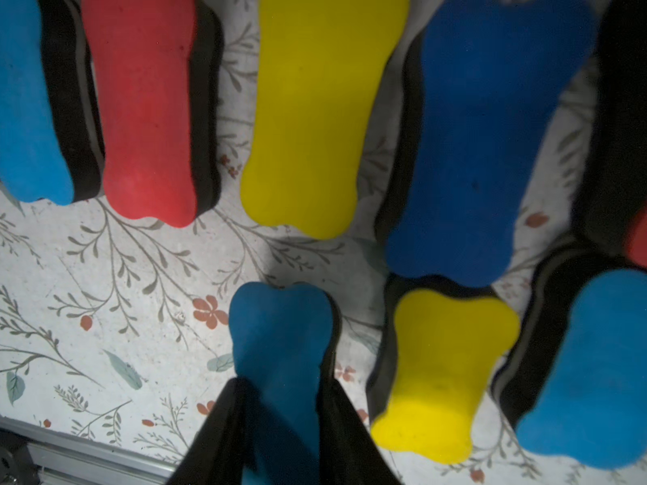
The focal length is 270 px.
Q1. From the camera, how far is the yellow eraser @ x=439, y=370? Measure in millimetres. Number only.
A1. 102

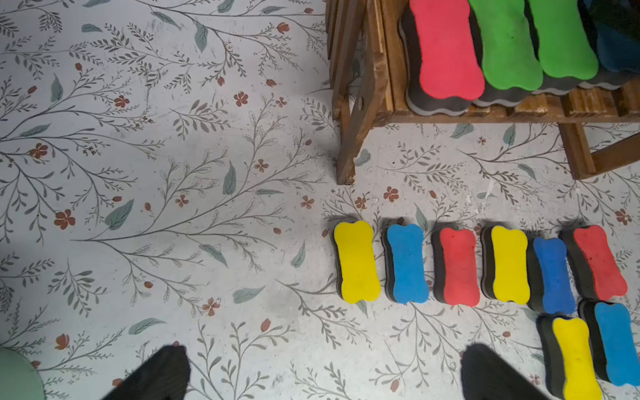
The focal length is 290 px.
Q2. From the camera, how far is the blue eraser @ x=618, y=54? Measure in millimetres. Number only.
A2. 174

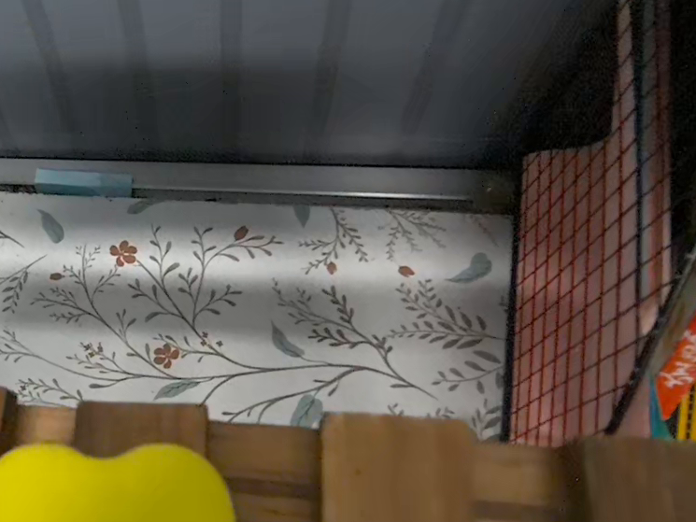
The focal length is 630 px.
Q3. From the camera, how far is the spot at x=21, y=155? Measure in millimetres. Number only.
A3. 440

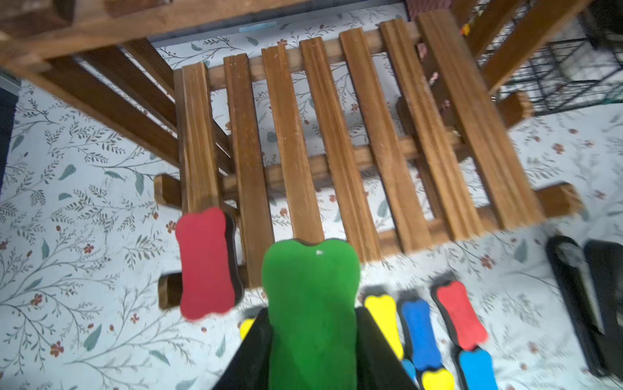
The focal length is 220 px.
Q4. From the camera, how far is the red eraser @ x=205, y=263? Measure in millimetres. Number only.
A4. 150

